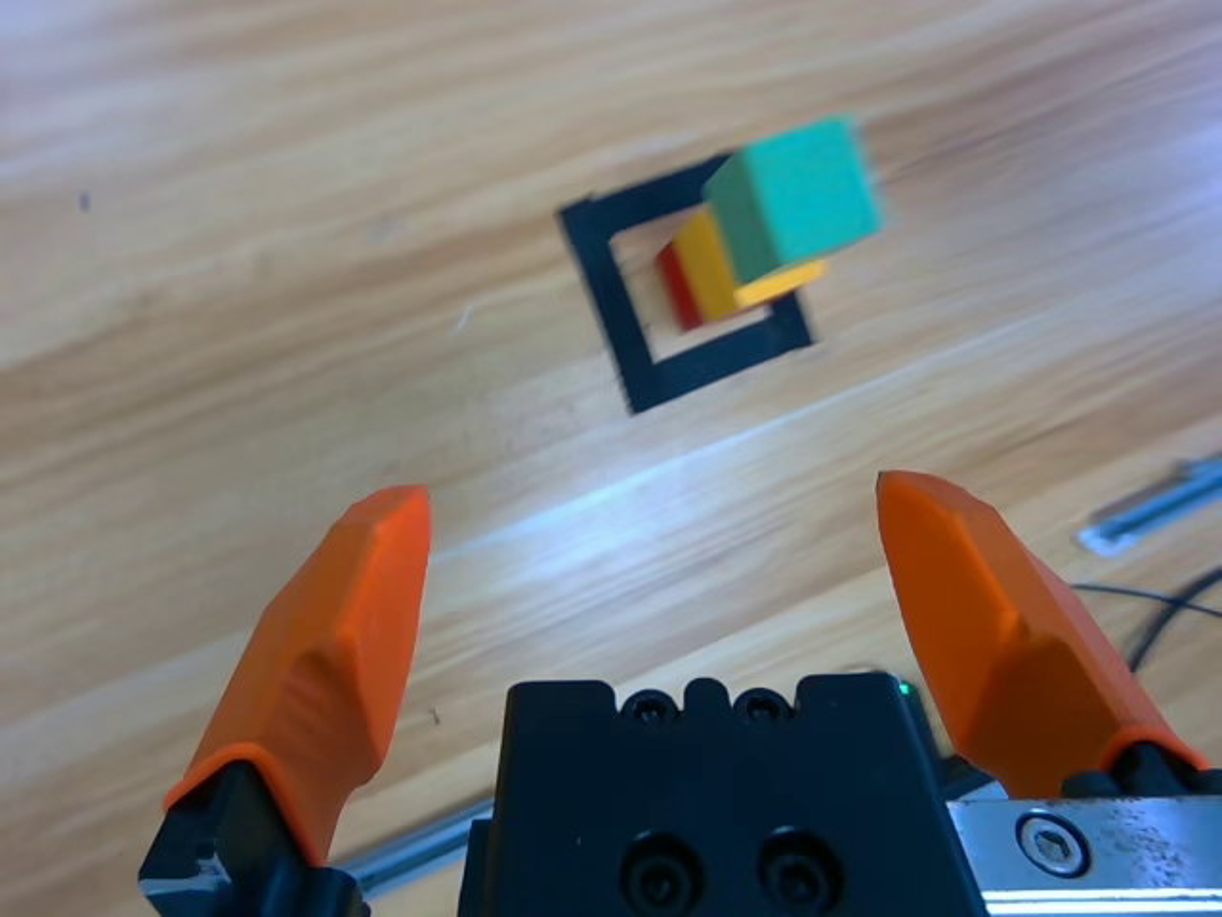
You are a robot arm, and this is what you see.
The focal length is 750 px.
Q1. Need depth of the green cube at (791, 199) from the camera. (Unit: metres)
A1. 0.246 m or so.

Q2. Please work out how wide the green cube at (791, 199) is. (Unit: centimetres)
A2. Probably around 5.2 cm.

